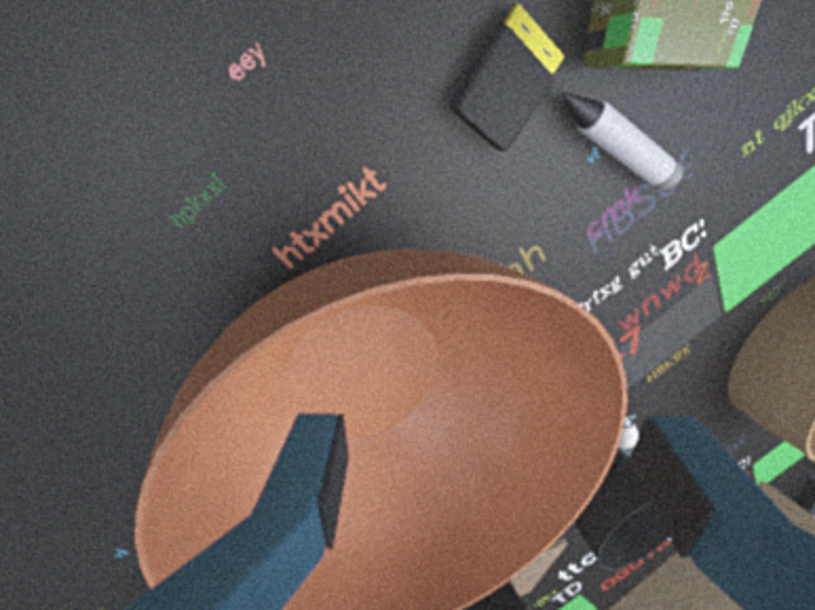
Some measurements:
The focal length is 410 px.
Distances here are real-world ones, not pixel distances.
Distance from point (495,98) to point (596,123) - 0.051 metres
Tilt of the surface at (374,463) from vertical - 52°
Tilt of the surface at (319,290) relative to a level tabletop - 87°
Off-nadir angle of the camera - 32°
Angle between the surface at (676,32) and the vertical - 90°
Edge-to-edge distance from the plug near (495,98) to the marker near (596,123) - 0.007 metres
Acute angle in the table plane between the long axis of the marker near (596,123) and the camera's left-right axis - 27°
